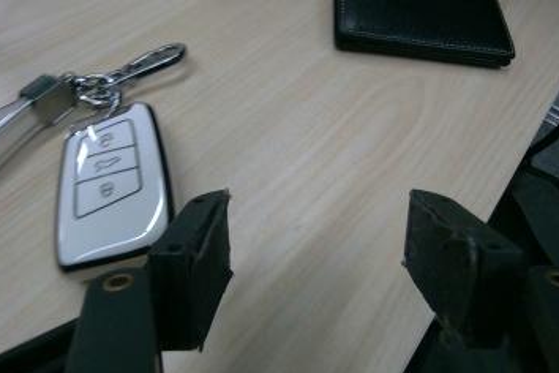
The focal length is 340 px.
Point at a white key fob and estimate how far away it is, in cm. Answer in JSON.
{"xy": [114, 204], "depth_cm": 11.7}
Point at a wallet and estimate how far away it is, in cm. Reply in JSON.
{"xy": [449, 30], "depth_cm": 19.0}
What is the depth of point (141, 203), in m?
0.119
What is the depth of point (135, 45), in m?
0.177
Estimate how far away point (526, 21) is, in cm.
22.0
